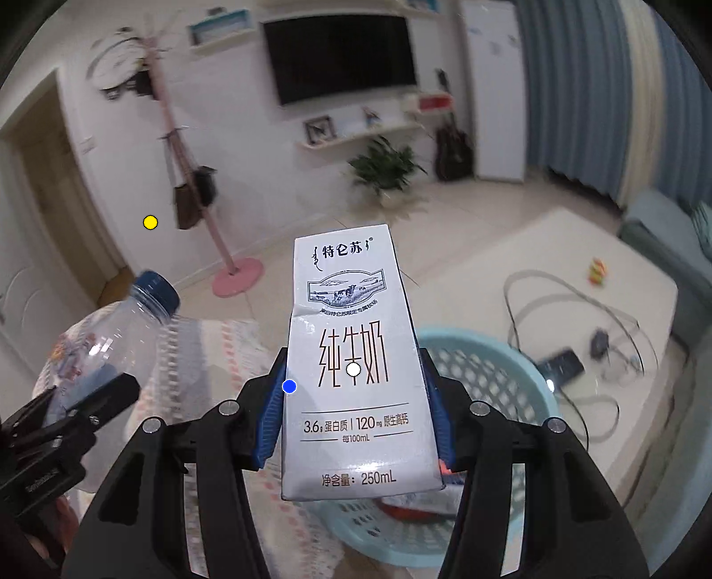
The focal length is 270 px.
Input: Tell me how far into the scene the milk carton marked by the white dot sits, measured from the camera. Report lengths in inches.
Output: Estimated at 3.8 inches.
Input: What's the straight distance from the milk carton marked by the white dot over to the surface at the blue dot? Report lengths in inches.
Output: It's about 1.0 inches.
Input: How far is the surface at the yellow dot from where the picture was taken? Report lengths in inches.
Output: That's 53.0 inches.
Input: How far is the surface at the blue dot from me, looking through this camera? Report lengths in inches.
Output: That's 3.8 inches.
